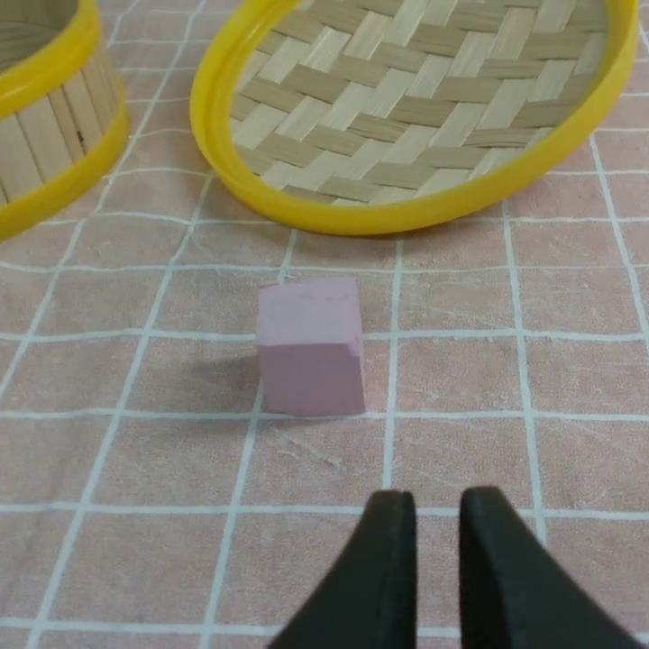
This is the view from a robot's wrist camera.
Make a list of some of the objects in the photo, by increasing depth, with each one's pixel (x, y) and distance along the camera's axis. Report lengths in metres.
1. pink block: [309, 333], 0.271 m
2. yellow woven basket: [344, 117], 0.427 m

